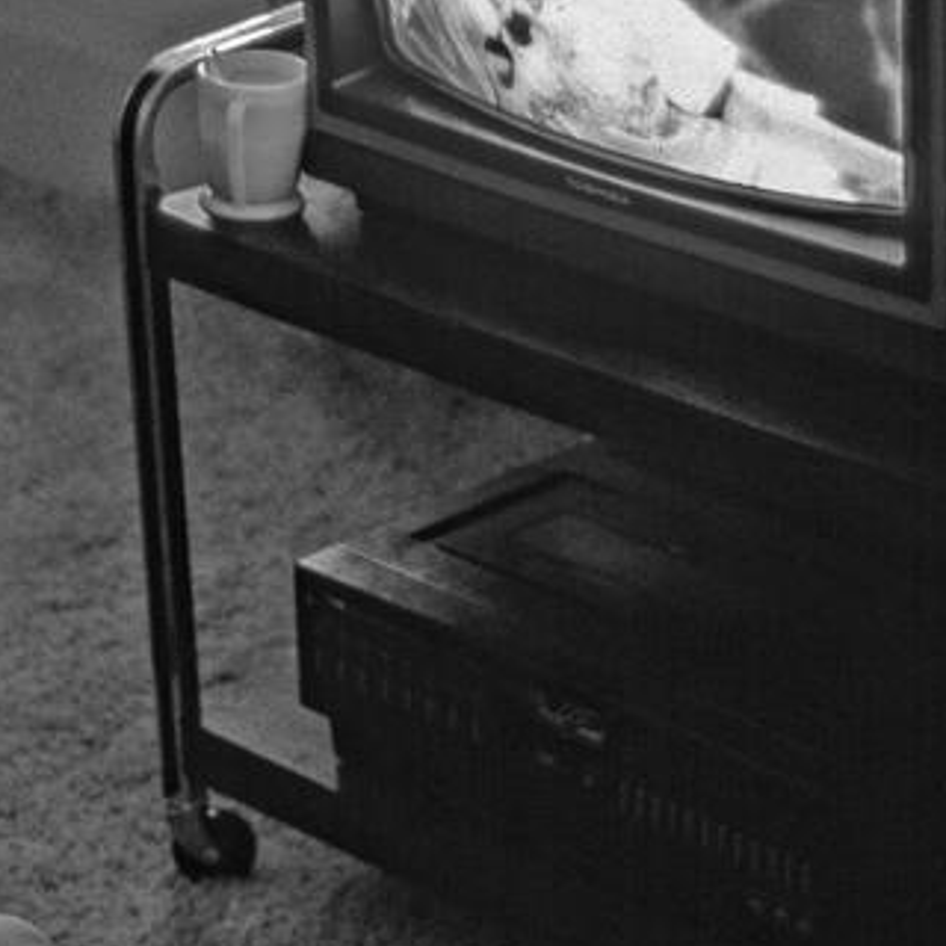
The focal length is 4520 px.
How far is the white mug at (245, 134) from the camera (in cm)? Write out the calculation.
Opposite edges: (253, 47), (253, 223)
Real size ≈ 11.5 cm
Size in the image = 223 - 47 = 176 px
Distance = focal length × real size / size in the image = 4520 × 11.5 / 176 = 295.3 cm
